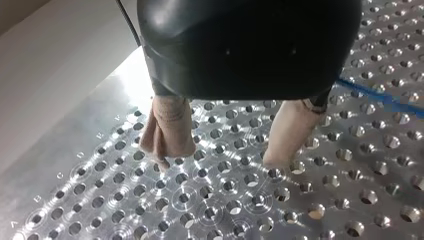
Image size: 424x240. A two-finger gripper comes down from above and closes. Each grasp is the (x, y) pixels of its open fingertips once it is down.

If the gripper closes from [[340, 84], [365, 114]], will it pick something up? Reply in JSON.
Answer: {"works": true}

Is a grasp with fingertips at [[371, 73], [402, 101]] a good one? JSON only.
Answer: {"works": false, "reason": "misses"}

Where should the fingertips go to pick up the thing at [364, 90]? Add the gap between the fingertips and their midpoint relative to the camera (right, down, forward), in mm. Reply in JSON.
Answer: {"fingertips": [[345, 80], [365, 115]], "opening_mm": 32, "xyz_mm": [90, -21, 198]}

